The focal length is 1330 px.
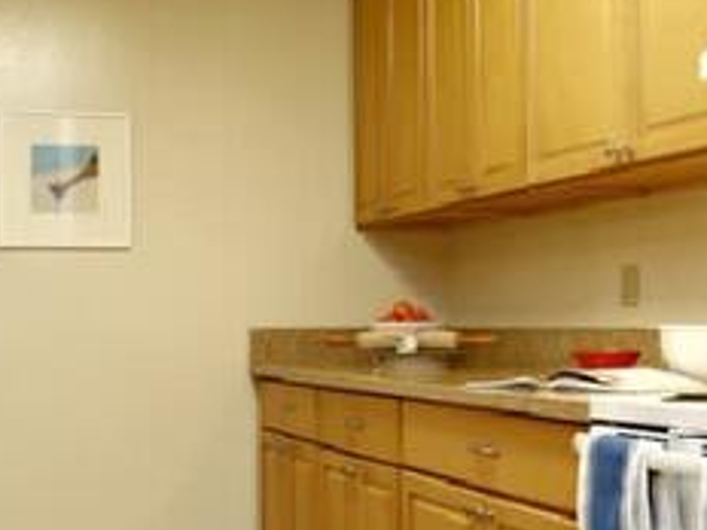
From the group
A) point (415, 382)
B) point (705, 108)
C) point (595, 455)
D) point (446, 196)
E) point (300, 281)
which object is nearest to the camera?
point (595, 455)

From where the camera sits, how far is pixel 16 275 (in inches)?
169

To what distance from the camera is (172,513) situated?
14.5 ft

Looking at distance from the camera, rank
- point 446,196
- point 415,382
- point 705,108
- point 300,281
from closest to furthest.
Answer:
point 705,108 → point 415,382 → point 446,196 → point 300,281

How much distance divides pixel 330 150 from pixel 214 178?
1.38 ft

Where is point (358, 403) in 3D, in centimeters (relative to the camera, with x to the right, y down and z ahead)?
(1, 37, 353)

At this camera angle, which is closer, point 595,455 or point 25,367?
point 595,455

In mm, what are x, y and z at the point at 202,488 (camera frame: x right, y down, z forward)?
(-502, 751, 4465)

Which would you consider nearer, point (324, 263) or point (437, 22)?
point (437, 22)

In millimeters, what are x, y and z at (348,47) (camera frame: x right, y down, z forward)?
(-13, -763, 4657)

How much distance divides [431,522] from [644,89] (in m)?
1.09

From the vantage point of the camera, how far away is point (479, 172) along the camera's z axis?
3.53 metres

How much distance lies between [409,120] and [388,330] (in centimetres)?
65

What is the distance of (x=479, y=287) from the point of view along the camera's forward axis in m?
4.48

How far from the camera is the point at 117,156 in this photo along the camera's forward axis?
4.41 metres

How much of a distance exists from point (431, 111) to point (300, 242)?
35.4 inches

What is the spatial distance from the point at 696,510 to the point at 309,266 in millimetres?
2798

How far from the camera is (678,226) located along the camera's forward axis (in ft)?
10.9

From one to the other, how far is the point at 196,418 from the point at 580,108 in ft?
6.58

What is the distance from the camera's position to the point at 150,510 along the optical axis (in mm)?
4405

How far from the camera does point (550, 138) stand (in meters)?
3.15

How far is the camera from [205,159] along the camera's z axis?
4509mm

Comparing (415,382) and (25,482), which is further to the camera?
(25,482)
